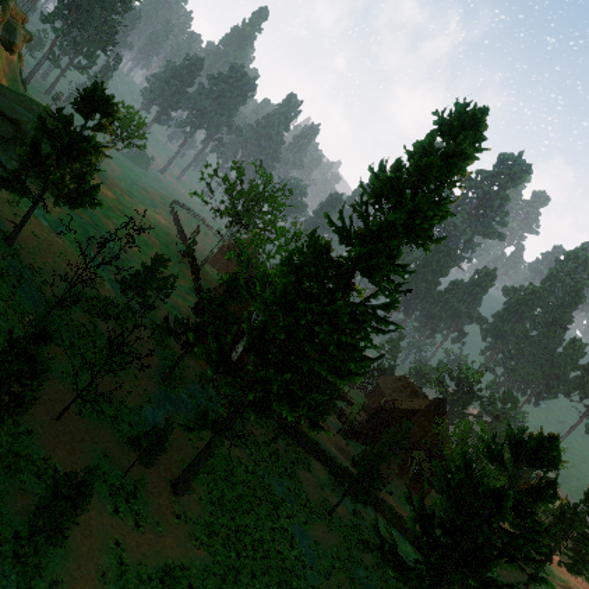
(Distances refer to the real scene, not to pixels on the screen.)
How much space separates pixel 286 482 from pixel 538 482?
15.4 metres

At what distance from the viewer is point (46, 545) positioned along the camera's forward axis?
17.4 m

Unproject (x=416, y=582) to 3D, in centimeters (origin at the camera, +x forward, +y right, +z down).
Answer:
(2158, 528, 1249)

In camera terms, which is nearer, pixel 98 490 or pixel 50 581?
pixel 50 581

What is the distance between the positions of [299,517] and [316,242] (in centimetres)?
1869

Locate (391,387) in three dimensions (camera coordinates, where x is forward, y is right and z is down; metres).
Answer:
(63.66, 13.03, 12.20)

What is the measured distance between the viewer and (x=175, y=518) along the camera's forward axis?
77.6 feet

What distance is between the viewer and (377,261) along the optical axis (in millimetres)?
19680

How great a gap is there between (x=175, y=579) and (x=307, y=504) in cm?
1228

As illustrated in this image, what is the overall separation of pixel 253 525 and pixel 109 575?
32.4 ft

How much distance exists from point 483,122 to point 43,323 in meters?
20.3

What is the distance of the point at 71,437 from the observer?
876 inches

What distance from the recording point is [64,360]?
2542 cm

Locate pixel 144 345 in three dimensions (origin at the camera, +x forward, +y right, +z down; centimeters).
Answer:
(3312, -1119, 359)

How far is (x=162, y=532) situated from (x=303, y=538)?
9.74 meters

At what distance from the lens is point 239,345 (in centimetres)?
3566

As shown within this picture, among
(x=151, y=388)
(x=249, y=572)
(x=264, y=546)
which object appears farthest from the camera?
(x=151, y=388)

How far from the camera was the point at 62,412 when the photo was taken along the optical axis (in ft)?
72.5

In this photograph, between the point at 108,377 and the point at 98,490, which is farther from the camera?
the point at 108,377

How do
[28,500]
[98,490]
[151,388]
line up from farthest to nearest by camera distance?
[151,388] > [98,490] > [28,500]

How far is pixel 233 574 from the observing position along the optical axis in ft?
77.0

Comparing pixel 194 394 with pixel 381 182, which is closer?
pixel 381 182

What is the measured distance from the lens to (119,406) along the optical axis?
2622 cm
